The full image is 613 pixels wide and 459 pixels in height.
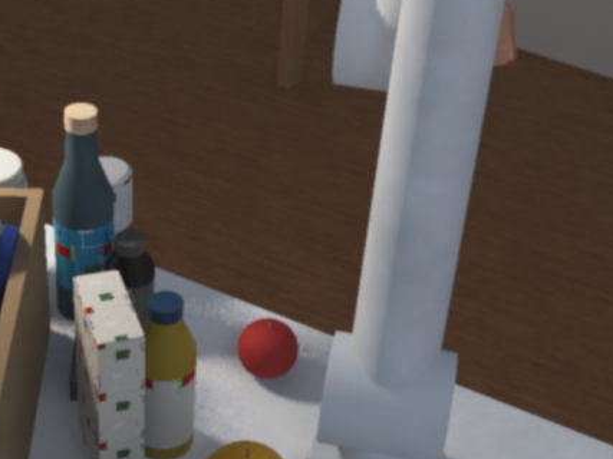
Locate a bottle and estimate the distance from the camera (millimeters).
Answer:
(168, 379), 965 millimeters

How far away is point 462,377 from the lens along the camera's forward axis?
7.651 ft

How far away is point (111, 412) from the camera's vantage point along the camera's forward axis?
36.65 inches

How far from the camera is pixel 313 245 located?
104.81 inches

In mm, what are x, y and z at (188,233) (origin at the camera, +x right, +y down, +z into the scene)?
(-275, 8, 2662)

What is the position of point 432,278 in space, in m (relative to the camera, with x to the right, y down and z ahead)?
(0.096, 0.038, 0.878)

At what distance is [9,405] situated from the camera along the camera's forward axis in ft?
2.883

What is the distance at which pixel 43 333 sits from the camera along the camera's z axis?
1092 millimetres

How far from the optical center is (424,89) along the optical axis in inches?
32.12

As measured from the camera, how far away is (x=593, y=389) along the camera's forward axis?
233.9 centimetres

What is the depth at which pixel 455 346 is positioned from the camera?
94.92 inches
